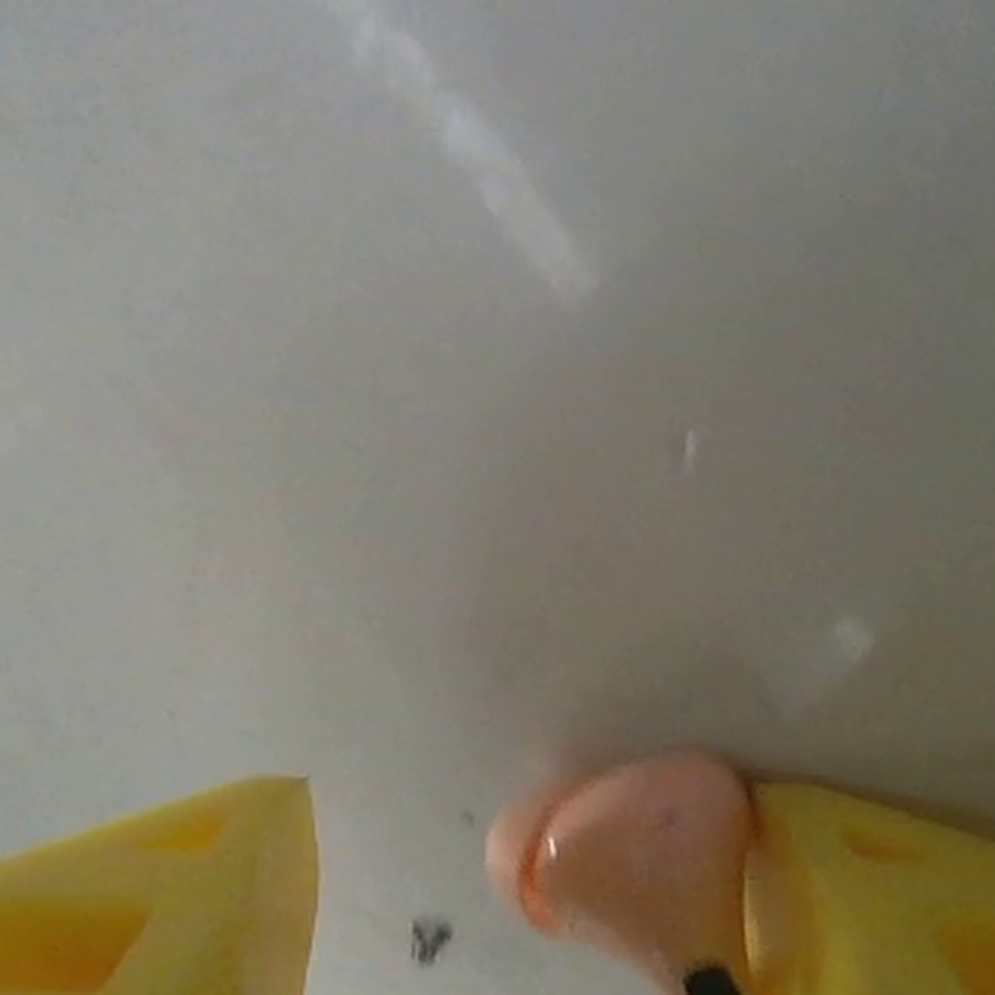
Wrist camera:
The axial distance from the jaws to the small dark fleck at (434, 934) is 1 centimeter.
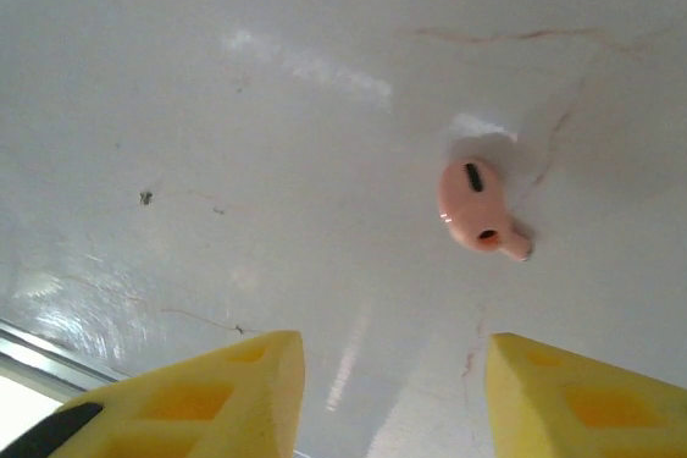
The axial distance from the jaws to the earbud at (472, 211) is 2 centimeters.
